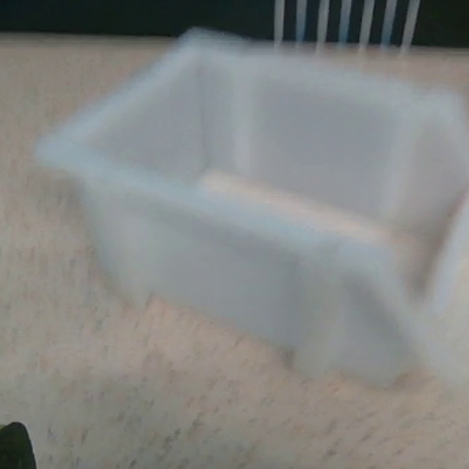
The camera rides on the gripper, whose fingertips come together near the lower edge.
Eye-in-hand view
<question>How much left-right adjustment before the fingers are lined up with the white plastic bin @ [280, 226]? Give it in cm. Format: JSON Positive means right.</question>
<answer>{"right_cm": -0.3}</answer>
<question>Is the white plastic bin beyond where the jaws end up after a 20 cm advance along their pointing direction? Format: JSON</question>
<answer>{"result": false}</answer>
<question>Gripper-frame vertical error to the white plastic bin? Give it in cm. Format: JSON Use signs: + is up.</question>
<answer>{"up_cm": 0.2}</answer>
